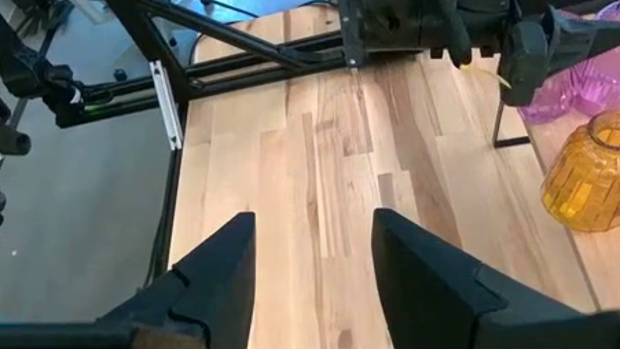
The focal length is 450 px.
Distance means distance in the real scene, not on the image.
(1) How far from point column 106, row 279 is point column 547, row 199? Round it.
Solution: around 162 cm
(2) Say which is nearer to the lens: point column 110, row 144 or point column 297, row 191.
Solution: point column 297, row 191
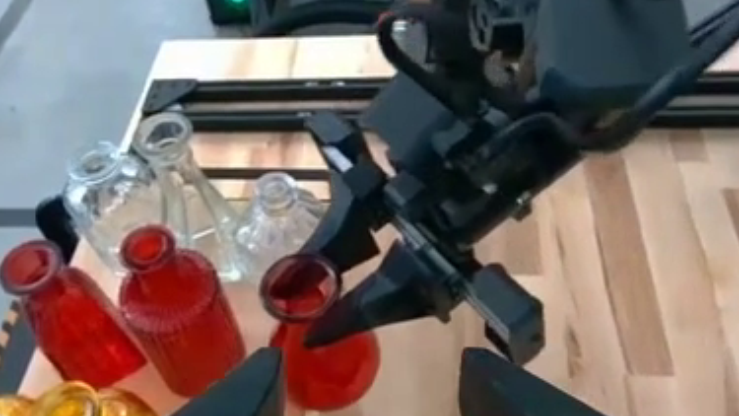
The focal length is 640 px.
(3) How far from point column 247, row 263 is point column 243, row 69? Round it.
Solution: around 47 cm
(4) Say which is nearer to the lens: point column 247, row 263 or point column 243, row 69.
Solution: point column 247, row 263
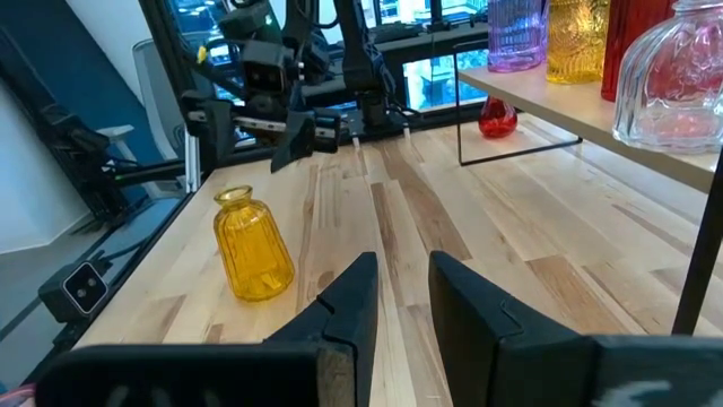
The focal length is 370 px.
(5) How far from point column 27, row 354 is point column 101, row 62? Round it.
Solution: around 238 cm
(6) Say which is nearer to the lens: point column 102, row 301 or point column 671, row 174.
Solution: point column 671, row 174
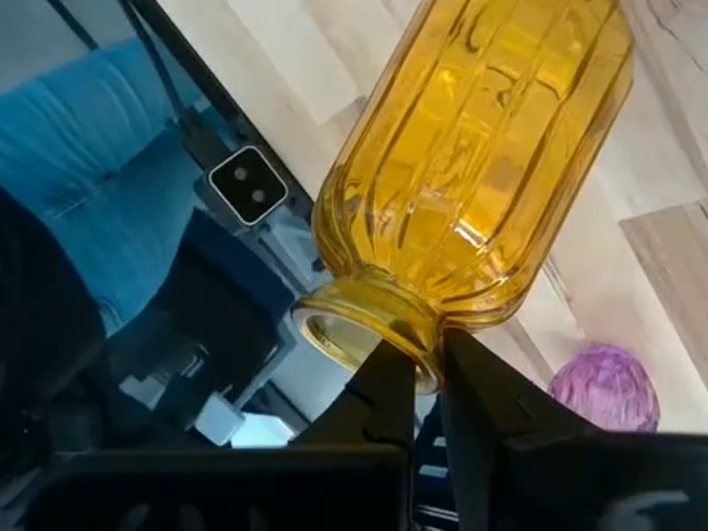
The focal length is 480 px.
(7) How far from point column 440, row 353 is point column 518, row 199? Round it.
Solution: around 4 cm
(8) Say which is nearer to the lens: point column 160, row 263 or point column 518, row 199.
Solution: point column 518, row 199
